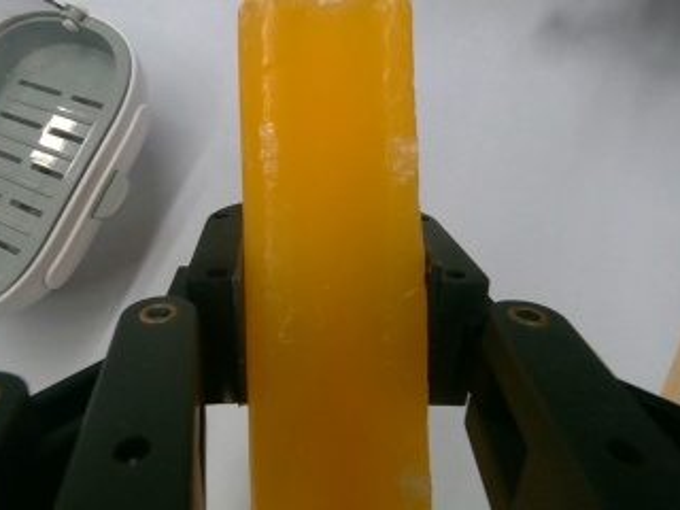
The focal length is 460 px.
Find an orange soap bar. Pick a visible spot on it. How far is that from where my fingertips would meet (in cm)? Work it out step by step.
Where the fingertips would meet: pixel (307, 235), depth ≈ 10.8 cm
Orange soap bar: pixel (334, 302), depth ≈ 8.1 cm
Ahead = object depth - fingertip depth = 8.1 - 10.8 = -2.7 cm
Right of the fingertips ≈ 0.4 cm
Down from the fingertips ≈ 1.3 cm
Distance = √(ahead² + right² + down²) = √((-2.7)² + 0.4² + 1.3²) = 3.0 cm
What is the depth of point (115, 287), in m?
0.212
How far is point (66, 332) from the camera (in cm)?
20.8
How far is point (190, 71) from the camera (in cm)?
23.1
